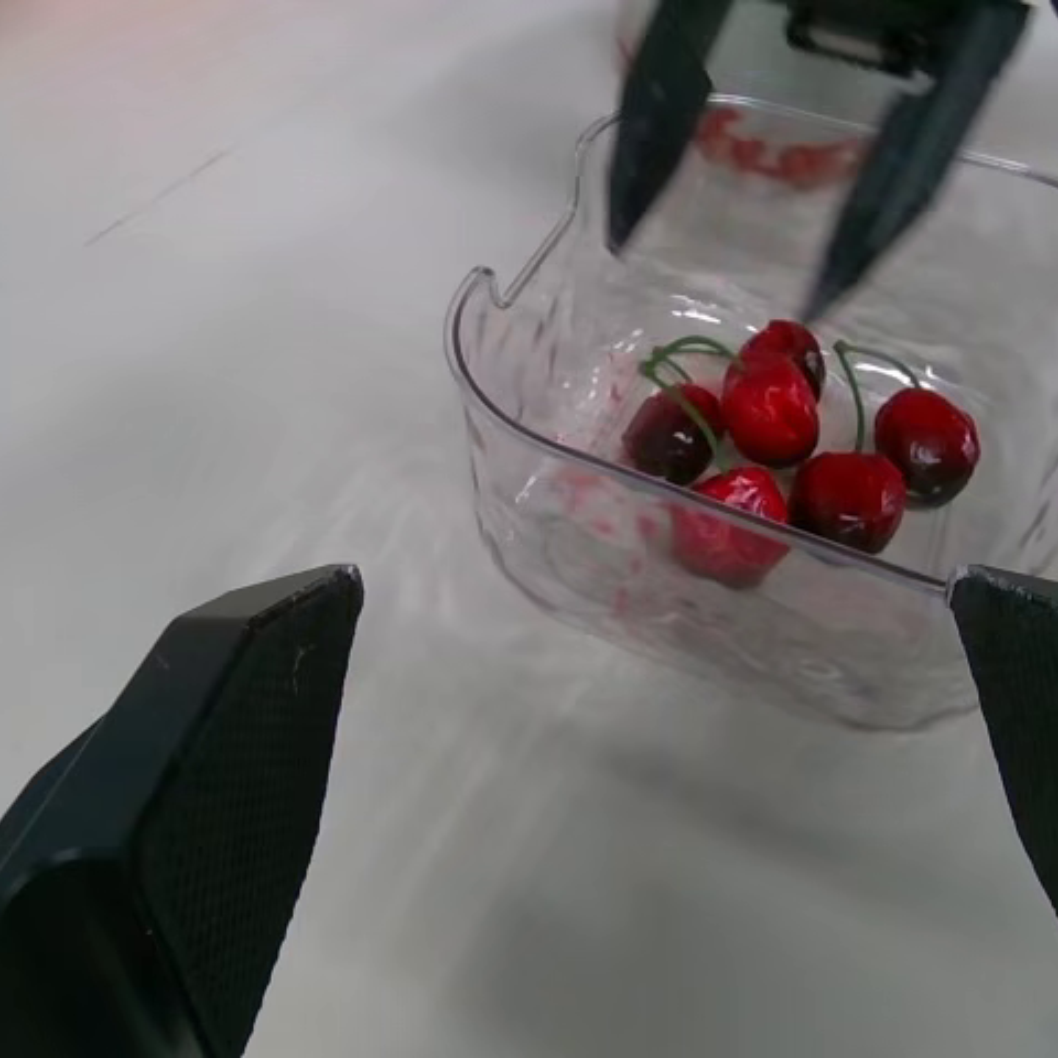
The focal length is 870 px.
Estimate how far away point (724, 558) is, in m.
0.215
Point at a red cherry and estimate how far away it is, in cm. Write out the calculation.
Location: (924, 435)
Opposite edges: (899, 393), (959, 488)
Span in pixels = sqrt((959 - 899)**2 + (488 - 393)**2) = 112 px
Physical span ~ 3.2 cm
Depth = focal length * physical span / span in pixels = 870 * 3.2 / 112 = 24.9 cm
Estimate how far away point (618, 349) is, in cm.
28.3
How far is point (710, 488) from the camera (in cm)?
23.7
